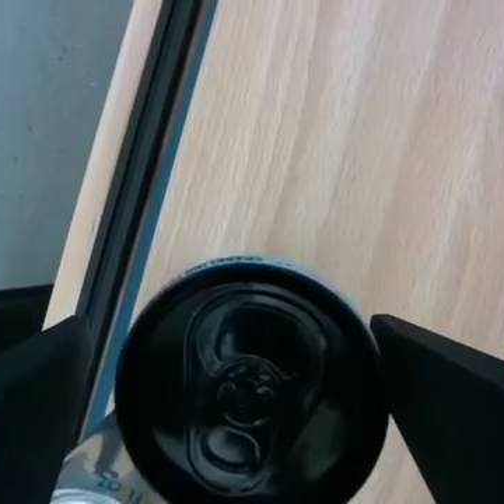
Q1. How far do I shift left or right to line up with the black-topped can at column 252, row 378? I need it in centimetres.
A1. 0.4 centimeters right

Q2. Please tell me how far I should go up or down in the gripper frame to center on the black-topped can at column 252, row 378. I need it in centimetres.
A2. 0.3 centimeters down

